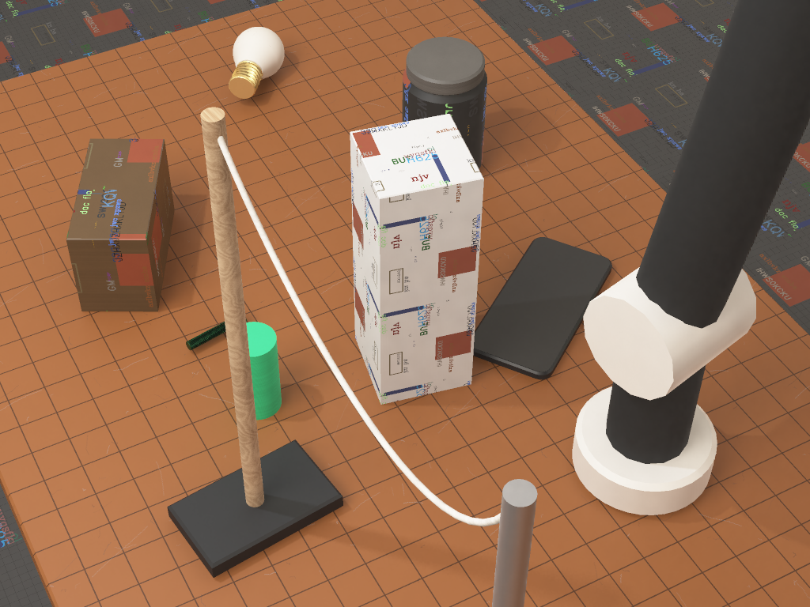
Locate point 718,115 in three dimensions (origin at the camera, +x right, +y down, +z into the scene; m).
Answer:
(0.167, -0.100, 0.769)

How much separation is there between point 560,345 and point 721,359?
0.125 m

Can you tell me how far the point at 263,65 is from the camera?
1.322 metres

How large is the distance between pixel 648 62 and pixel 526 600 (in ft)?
6.134

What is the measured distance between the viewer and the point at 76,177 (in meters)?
1.256

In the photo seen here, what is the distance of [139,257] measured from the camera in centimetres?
109.9

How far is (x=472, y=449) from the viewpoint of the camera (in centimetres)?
104.7

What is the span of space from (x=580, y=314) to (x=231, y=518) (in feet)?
1.071

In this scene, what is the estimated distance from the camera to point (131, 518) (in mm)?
1002

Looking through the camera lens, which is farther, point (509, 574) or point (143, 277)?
point (143, 277)

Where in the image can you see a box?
(122, 225)

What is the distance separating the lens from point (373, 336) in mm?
1047

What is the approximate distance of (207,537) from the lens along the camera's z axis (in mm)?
973

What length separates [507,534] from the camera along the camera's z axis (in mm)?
647

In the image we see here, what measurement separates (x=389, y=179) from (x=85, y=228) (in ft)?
0.916

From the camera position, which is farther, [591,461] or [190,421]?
[190,421]

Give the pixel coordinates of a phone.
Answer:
[540,307]

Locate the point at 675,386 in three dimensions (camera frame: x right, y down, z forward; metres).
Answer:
(0.170, 0.053, 0.908)

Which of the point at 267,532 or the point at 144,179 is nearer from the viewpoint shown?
the point at 267,532
